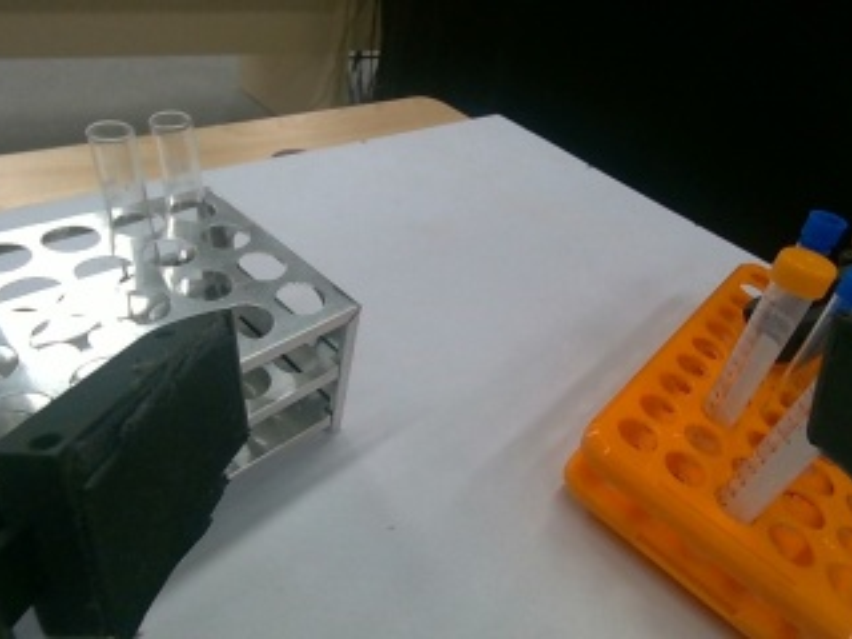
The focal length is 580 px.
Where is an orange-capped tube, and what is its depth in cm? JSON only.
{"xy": [805, 272], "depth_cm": 21.0}
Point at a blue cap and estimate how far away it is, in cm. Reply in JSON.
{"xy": [824, 227], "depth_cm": 26.3}
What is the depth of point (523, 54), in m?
1.344
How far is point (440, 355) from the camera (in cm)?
32.2
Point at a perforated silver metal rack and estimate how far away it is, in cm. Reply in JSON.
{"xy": [27, 299], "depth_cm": 18.4}
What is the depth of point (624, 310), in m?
0.399
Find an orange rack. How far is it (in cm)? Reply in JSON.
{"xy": [797, 573], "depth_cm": 20.5}
